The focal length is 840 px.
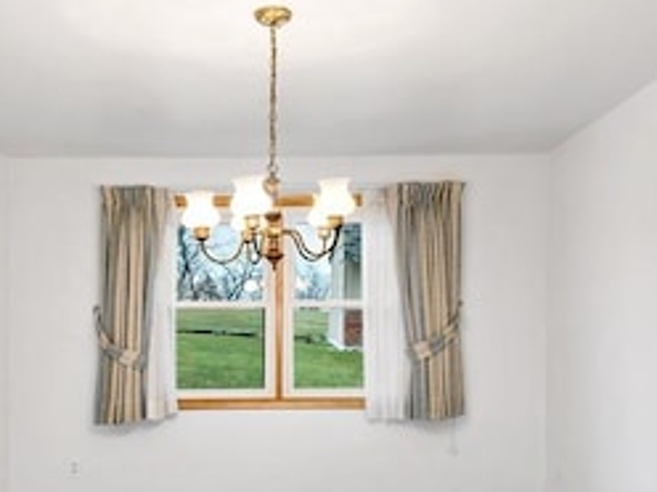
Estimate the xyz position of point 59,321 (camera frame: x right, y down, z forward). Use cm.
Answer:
(-176, 50, 532)

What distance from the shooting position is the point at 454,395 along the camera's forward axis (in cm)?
529

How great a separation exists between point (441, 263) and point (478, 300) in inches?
14.0

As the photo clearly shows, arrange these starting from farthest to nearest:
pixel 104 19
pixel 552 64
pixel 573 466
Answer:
pixel 573 466 > pixel 552 64 > pixel 104 19

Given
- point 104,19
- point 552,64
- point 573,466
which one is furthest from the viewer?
point 573,466

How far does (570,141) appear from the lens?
513 centimetres

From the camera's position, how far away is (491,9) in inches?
121

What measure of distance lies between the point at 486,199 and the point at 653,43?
2144 millimetres

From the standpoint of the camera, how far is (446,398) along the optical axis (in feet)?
17.3

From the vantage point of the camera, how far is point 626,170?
169 inches

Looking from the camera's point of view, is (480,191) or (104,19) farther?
(480,191)

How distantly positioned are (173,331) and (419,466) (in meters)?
1.83

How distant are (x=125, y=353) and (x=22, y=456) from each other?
976mm

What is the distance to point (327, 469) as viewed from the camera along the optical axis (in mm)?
5312

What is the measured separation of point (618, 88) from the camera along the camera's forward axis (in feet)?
13.5

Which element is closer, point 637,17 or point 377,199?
point 637,17

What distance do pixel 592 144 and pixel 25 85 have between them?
117 inches

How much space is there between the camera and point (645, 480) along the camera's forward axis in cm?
391

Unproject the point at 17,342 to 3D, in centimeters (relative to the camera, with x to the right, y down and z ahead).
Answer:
(-204, 64, 528)

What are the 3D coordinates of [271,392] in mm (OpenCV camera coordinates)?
(-385, 985, 5454)

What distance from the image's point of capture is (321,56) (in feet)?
11.6

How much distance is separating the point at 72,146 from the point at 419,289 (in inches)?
91.4
